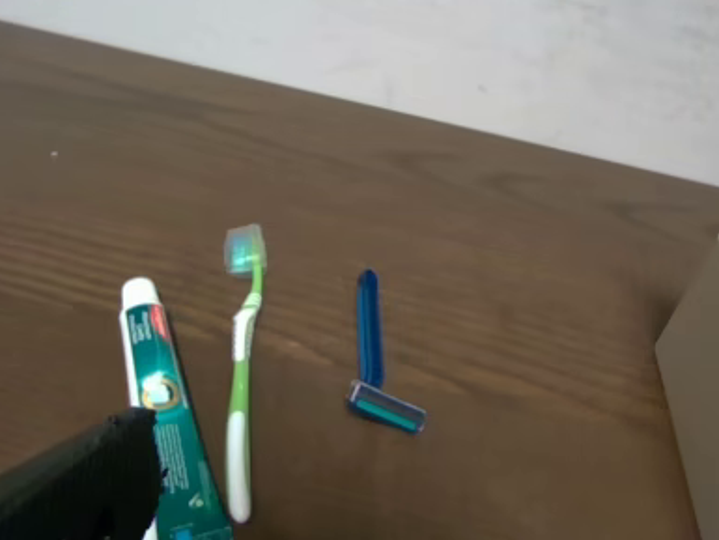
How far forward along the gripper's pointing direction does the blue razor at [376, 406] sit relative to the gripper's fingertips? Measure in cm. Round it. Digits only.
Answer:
16
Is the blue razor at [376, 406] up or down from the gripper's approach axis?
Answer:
down
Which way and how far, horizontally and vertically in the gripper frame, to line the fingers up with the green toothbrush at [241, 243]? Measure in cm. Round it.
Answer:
left by 12; down by 10
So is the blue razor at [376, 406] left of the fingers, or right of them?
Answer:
left
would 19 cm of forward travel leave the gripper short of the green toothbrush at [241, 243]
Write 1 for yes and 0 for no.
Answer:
1
